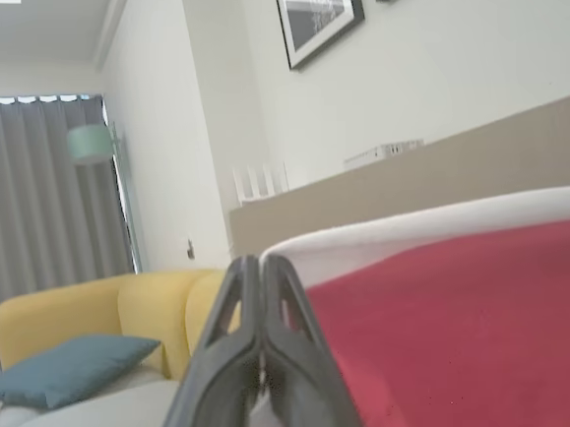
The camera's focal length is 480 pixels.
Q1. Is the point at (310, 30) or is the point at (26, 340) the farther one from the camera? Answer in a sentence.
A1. Out of the point at (310, 30) and the point at (26, 340), the one further from the camera is the point at (26, 340).

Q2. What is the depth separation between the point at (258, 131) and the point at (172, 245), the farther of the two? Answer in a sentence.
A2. Depth-wise, the point at (172, 245) exceeds the point at (258, 131) by 0.57 m.

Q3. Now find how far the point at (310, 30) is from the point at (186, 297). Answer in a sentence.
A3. Between the point at (186, 297) and the point at (310, 30), the distance is 1.02 m.

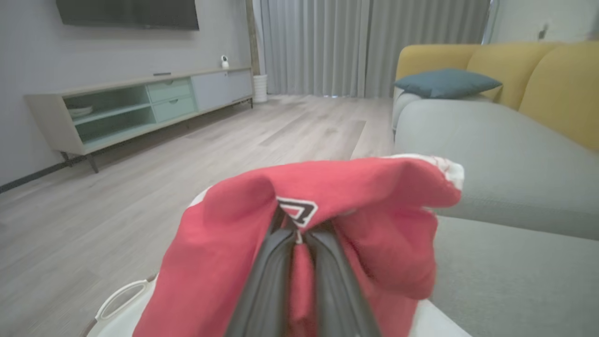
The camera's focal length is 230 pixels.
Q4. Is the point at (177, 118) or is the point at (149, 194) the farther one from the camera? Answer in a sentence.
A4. Out of the point at (177, 118) and the point at (149, 194), the one further from the camera is the point at (177, 118).

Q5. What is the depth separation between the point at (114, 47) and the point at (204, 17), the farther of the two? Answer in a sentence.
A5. Depth-wise, the point at (204, 17) exceeds the point at (114, 47) by 0.75 m.

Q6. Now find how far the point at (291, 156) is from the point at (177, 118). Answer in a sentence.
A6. Between the point at (177, 118) and the point at (291, 156), the distance is 1.12 m.

